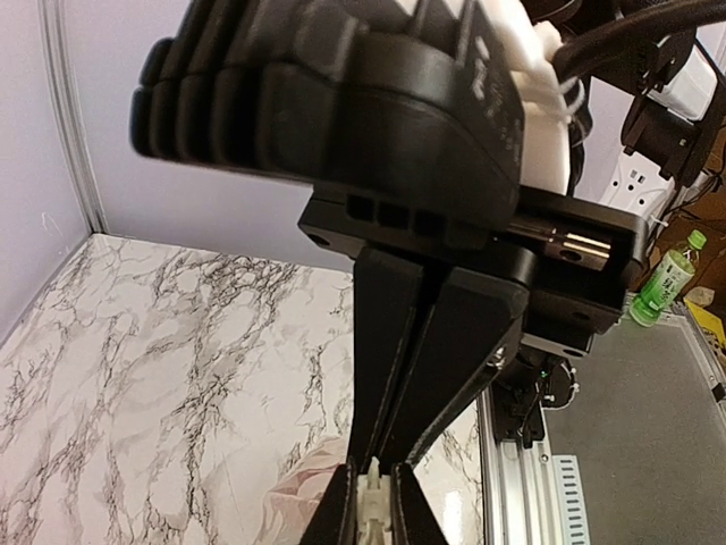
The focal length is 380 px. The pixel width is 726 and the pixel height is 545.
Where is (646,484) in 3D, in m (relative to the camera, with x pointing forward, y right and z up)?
(0.376, 0.375, -0.277)

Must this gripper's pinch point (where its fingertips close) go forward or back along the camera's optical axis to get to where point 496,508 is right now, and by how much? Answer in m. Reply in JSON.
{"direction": "forward", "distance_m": 0.266}

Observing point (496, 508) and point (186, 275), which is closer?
point (496, 508)

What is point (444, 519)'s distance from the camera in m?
0.347

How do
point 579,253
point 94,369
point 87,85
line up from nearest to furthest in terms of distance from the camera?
1. point 579,253
2. point 94,369
3. point 87,85

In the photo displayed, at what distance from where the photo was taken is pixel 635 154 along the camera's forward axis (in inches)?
12.45

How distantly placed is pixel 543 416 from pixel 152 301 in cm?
57.9

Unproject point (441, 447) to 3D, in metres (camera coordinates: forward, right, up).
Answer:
(0.411, 0.083, -0.195)

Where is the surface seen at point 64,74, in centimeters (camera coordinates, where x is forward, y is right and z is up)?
(42.7, -50.4, 33.8)

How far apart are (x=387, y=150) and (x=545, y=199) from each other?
73 millimetres

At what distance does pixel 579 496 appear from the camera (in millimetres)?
368

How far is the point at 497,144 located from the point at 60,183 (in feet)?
2.466

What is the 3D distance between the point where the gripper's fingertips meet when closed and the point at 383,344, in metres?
0.037

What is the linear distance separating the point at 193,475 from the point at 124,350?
0.208 meters

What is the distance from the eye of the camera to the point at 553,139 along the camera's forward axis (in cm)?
6.8

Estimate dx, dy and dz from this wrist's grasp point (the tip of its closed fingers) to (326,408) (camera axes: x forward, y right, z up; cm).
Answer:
(34.1, -5.3, -9.8)

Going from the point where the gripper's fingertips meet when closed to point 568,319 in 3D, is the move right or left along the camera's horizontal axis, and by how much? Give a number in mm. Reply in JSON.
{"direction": "right", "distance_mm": 61}

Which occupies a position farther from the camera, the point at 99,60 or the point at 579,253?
the point at 99,60

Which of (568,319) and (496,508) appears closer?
(568,319)

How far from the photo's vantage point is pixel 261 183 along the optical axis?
1.861 feet

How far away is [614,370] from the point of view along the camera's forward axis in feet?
1.716

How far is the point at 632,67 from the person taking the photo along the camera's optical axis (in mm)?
122

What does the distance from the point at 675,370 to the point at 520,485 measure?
1.369ft

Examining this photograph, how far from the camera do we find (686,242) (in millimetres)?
511

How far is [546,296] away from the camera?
0.101 meters

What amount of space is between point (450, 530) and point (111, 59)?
78.2cm

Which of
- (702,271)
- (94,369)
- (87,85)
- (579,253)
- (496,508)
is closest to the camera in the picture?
(579,253)
